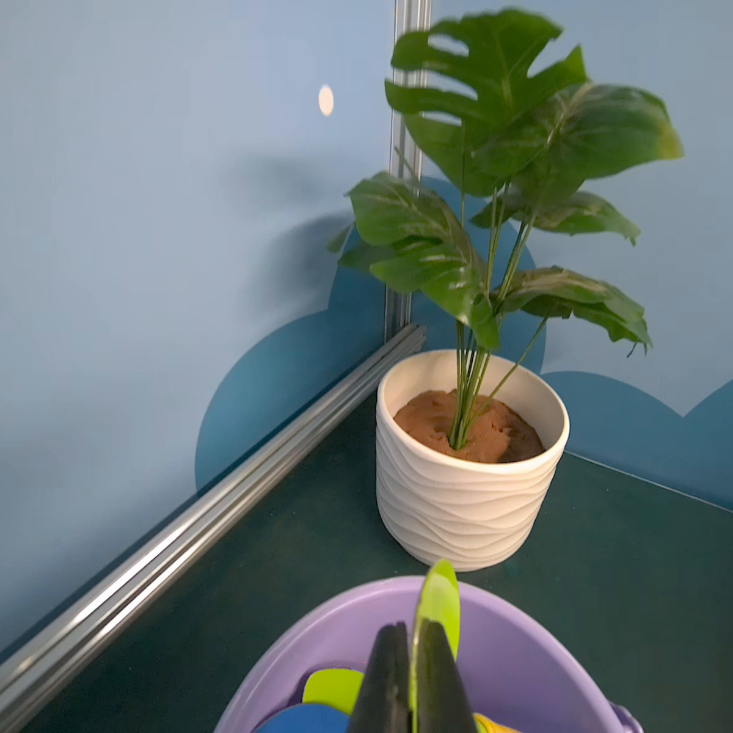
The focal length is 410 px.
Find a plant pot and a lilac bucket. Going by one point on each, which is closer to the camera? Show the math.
Plant pot: pixel (457, 510), depth ≈ 38.2 cm
Lilac bucket: pixel (527, 685), depth ≈ 25.2 cm
Depths: 25.2 < 38.2
Closer: lilac bucket
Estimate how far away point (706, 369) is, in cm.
53.7
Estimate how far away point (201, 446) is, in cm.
43.4
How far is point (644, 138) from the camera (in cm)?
29.0
